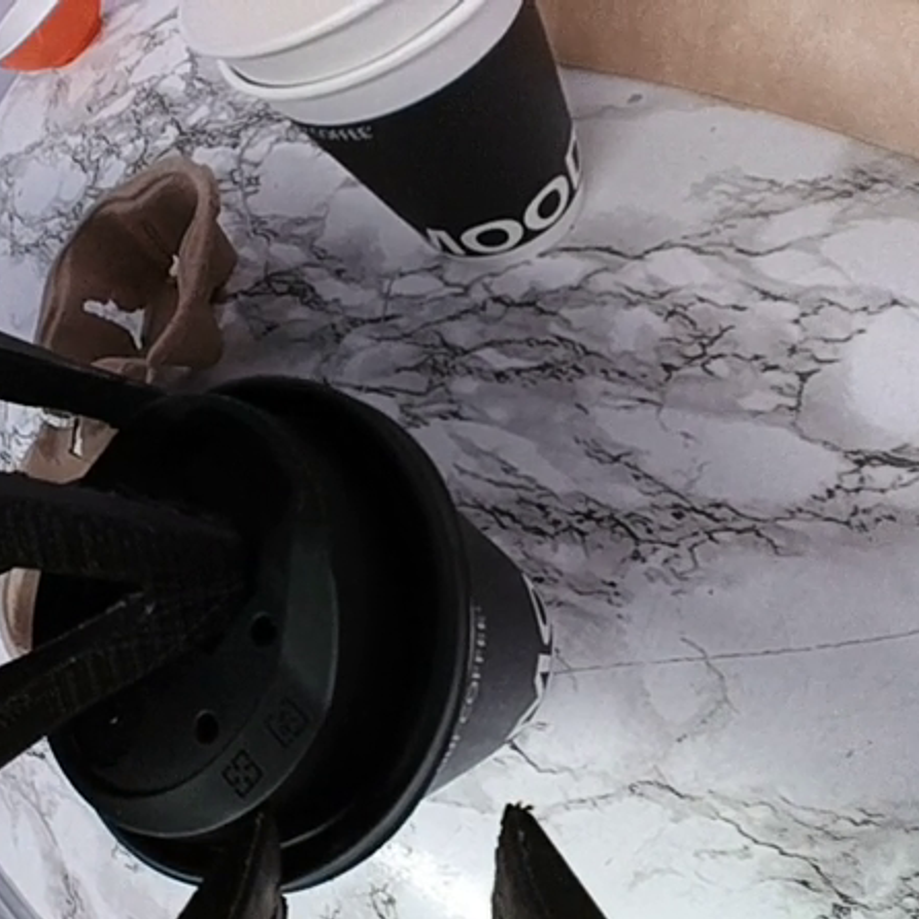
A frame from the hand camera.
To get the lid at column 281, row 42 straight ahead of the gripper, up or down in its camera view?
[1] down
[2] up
[2] up
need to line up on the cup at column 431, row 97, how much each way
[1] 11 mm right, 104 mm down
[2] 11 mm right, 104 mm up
[2] 11 mm right, 104 mm up
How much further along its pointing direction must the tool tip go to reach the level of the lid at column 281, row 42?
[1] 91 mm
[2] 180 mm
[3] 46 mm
[1] 91 mm
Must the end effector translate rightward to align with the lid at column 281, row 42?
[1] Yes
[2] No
[2] No
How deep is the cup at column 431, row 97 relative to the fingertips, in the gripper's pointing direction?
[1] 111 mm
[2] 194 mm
[1] 111 mm
